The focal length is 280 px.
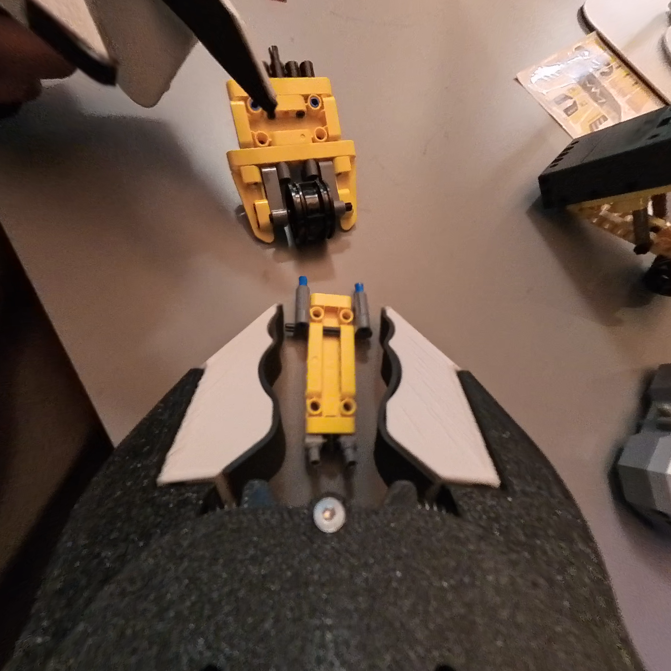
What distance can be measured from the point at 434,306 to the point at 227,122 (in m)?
0.174

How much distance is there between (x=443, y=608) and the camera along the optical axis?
0.041 m

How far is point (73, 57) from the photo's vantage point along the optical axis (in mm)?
62

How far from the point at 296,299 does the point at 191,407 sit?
3.26 inches

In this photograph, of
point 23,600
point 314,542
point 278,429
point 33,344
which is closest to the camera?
point 314,542

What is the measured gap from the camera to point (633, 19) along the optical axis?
0.927 feet

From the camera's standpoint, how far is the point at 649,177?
6.05 inches

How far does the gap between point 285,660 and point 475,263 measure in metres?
0.199

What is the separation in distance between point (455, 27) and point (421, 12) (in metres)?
0.032

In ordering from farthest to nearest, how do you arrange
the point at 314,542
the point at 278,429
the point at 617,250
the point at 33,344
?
the point at 617,250 > the point at 33,344 > the point at 278,429 > the point at 314,542

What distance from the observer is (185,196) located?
0.529 feet

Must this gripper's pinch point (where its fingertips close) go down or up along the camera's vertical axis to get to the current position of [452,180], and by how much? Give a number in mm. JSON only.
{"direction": "up", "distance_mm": 95}

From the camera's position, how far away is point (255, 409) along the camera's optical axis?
7.8 cm

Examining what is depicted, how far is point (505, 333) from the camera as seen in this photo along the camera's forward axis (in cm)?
17.6

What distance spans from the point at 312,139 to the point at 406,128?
88 mm

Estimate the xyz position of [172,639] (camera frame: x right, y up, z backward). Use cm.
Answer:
(-2.2, -4.2, -3.9)

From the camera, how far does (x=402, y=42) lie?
22.3 centimetres

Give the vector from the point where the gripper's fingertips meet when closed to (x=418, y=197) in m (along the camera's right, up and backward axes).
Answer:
(0.056, 0.079, -0.037)

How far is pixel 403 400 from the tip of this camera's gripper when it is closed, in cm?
8.1

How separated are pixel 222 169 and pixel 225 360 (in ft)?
0.440

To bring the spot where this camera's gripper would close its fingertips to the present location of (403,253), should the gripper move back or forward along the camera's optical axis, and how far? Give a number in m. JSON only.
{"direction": "forward", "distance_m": 0.025}

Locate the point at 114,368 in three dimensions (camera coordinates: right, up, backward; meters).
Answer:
(-0.106, -0.016, -0.134)

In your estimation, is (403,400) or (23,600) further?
(23,600)

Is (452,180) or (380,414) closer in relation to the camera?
(380,414)

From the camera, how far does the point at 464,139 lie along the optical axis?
0.688 ft

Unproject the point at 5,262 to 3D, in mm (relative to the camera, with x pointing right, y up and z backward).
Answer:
(-162, 36, -138)

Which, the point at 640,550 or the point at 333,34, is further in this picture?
the point at 333,34
